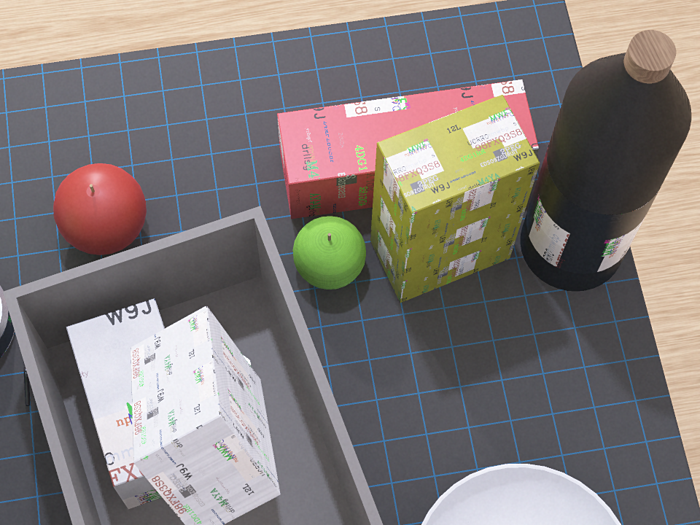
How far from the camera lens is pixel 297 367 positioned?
1.09 meters

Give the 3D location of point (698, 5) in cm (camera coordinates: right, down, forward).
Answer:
(50.1, -37.0, 194.7)

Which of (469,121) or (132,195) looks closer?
(469,121)

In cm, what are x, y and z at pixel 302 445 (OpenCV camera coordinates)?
(-3.7, 14.5, 107.2)

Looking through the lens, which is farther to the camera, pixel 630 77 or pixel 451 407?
pixel 451 407

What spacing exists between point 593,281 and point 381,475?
0.24 metres

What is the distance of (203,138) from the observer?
117.8 cm

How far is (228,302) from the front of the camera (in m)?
1.12

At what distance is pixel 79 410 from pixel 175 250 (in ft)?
0.54

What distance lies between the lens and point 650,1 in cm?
194.9

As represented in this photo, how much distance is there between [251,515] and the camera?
1.05m

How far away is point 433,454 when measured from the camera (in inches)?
42.27

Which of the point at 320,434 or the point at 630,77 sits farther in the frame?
the point at 320,434

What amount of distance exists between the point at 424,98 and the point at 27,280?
363 mm

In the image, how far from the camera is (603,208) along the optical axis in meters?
0.97

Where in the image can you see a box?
(200, 422)

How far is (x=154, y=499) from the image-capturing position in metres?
1.05

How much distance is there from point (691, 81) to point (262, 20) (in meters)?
0.61
